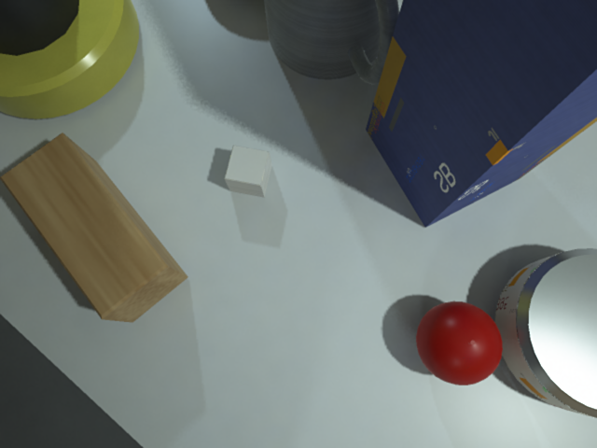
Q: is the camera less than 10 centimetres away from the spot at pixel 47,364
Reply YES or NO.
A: NO.
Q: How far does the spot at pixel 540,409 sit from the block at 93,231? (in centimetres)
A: 26.0
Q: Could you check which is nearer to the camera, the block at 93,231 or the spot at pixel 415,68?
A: spot at pixel 415,68
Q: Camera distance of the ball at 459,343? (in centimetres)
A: 21.1
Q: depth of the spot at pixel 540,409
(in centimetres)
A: 24.2
